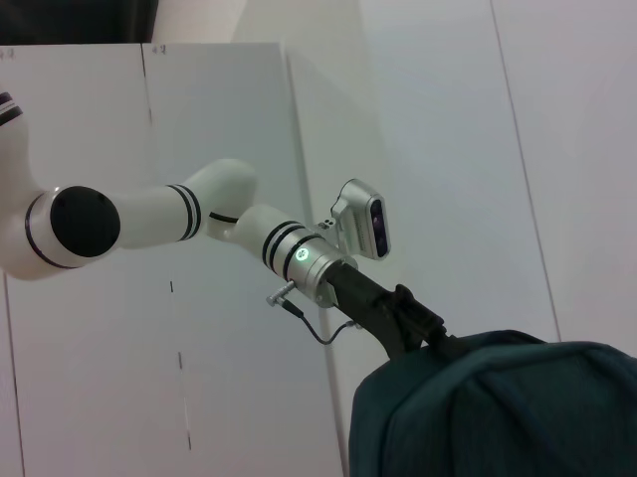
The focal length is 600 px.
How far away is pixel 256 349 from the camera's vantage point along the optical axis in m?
1.432

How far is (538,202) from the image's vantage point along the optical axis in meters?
0.776

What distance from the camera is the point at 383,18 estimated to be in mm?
1082

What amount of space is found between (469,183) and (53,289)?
96.8 cm

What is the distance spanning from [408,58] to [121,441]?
1.021 m

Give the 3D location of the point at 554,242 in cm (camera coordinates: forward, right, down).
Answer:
(75.8, 28.7, 0.3)

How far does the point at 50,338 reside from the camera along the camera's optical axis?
135.1 centimetres

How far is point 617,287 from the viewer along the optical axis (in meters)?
0.681

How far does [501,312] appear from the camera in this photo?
0.864 m

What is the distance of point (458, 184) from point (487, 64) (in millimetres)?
181

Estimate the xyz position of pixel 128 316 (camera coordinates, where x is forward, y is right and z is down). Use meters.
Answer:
(1.390, -0.451, 0.175)

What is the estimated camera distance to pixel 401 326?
1.668ft

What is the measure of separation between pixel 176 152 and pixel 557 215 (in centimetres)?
99.1

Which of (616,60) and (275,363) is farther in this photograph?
(275,363)

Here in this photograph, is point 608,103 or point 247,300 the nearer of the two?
point 608,103

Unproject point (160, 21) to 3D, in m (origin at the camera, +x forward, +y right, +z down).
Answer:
(3.031, -0.820, -1.095)

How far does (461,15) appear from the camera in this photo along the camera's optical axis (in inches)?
34.66

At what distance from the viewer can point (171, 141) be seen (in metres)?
1.478

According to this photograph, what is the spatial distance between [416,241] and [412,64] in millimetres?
301

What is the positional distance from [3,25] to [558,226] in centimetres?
359.4

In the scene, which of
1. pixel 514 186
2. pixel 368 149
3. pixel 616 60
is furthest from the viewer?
pixel 368 149

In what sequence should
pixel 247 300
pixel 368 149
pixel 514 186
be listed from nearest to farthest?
pixel 514 186
pixel 368 149
pixel 247 300
